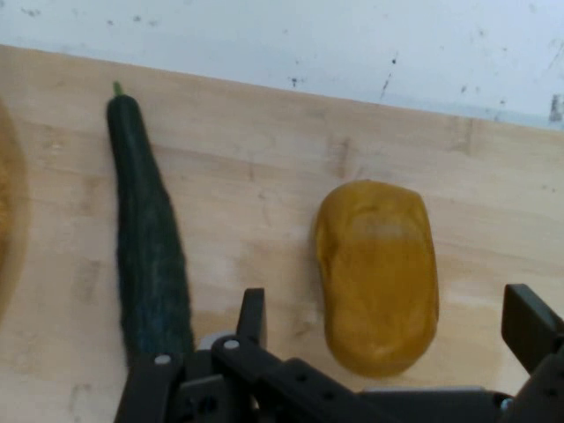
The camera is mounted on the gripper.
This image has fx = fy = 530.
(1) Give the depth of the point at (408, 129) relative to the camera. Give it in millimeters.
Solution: approx. 307 millimeters
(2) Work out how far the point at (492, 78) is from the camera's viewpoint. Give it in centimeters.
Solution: approx. 33.6 centimeters
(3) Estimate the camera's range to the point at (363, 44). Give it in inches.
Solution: approx. 13.5 inches
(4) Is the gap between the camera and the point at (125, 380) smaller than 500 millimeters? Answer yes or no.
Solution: yes
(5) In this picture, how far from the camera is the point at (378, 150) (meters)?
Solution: approx. 0.307 meters
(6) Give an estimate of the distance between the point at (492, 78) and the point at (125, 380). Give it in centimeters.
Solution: approx. 28.8 centimeters
